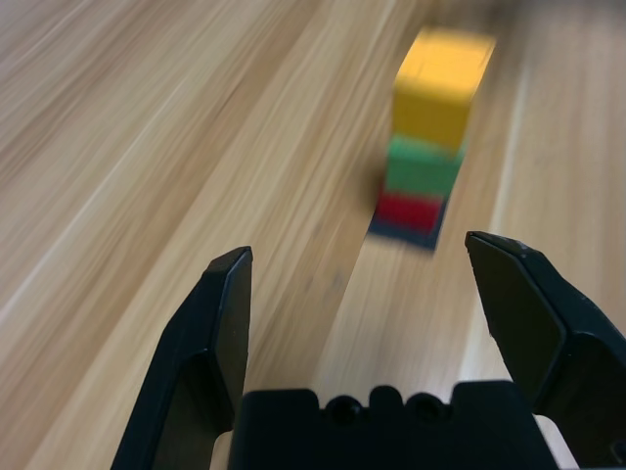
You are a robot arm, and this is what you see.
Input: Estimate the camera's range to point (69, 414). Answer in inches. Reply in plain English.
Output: From the lens, point (69, 414) is about 8.7 in away.
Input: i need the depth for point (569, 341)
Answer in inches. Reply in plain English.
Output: In this image, the depth of point (569, 341) is roughly 2.9 in.
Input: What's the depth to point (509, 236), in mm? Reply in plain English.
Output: The camera is separated from point (509, 236) by 263 mm.
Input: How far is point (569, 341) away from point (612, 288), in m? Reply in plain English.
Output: The real-world distance between point (569, 341) and point (612, 288) is approximately 0.212 m.
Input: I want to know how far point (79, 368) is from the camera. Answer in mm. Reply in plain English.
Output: Point (79, 368) sits 235 mm from the camera.
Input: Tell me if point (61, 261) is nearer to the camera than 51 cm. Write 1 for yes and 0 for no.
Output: 1
